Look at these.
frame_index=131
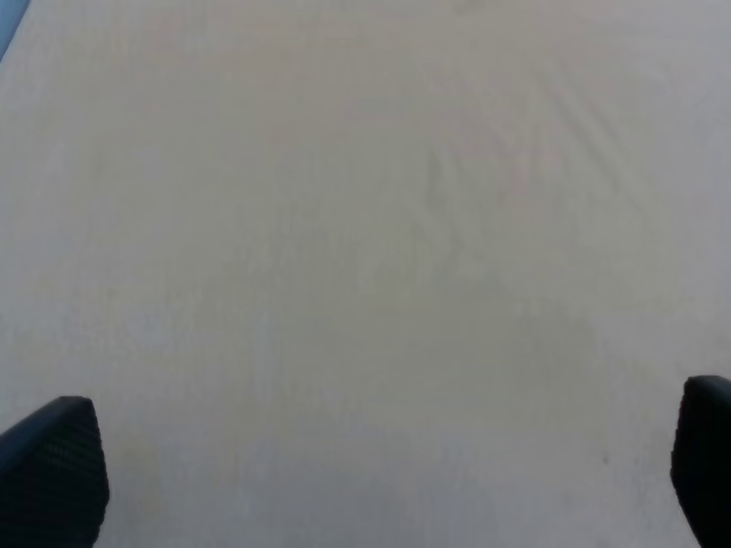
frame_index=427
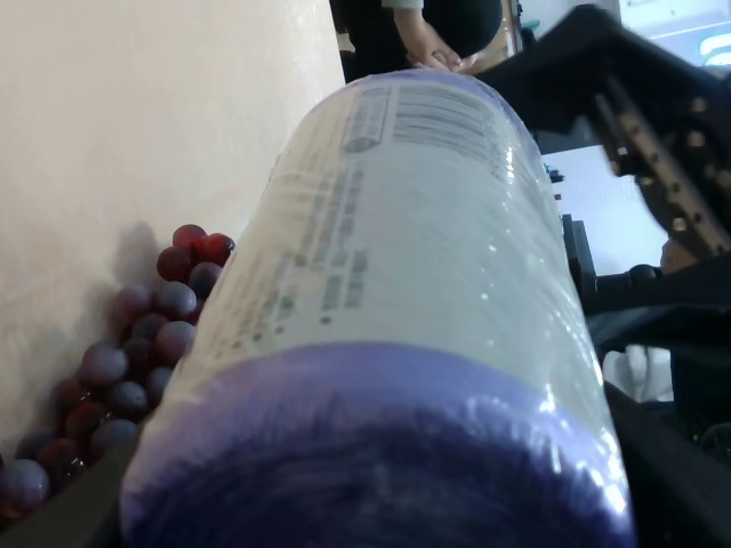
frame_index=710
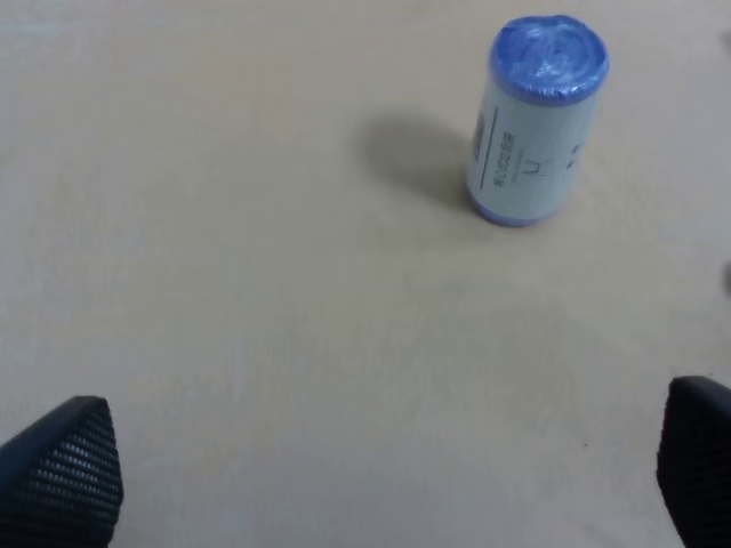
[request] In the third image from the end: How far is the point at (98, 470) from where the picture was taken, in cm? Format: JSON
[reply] {"result_cm": 11.9}
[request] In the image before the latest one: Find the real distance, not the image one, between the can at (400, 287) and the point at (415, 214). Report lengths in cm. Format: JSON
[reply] {"result_cm": 1.7}
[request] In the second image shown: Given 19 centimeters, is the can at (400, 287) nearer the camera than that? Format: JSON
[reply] {"result": true}
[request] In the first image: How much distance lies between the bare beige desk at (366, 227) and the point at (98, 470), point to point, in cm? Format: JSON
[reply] {"result_cm": 32.9}
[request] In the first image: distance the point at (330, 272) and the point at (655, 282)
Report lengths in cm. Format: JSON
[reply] {"result_cm": 19.8}
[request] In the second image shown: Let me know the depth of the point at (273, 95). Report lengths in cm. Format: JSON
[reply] {"result_cm": 55.2}
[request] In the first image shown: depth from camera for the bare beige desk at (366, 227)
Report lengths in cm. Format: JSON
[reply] {"result_cm": 43.9}
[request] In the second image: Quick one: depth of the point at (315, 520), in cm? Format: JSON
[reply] {"result_cm": 7.2}
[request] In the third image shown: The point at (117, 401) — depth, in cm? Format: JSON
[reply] {"result_cm": 37.8}
